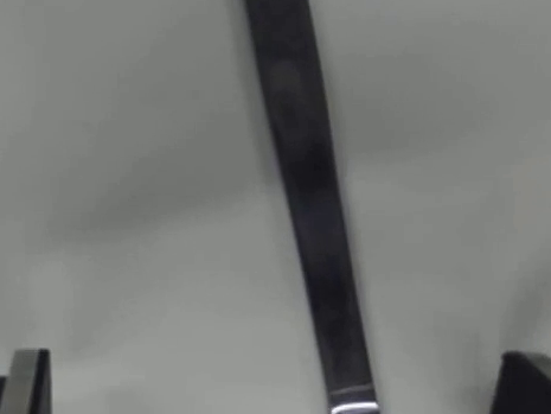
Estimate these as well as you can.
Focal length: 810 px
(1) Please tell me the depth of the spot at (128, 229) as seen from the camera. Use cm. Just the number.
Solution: 16.2
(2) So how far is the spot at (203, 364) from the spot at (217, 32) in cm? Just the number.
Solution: 6.6
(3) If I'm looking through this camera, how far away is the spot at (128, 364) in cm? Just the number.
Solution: 16.3
